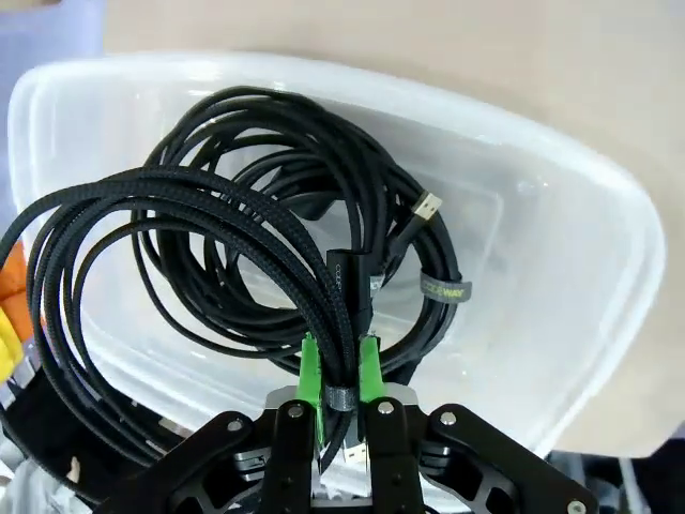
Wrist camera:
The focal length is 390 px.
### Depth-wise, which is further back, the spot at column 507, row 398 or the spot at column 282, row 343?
The spot at column 507, row 398.

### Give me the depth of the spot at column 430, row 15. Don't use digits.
Seven inches.

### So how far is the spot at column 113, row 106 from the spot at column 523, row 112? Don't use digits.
Ten inches.

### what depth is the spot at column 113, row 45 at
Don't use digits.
Nine inches.

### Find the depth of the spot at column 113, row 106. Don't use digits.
Nine inches.

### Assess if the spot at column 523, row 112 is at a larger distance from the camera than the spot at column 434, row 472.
Yes.

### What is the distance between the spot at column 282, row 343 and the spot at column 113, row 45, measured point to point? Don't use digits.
Eleven inches.

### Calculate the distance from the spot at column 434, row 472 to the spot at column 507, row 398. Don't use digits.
Nine inches.

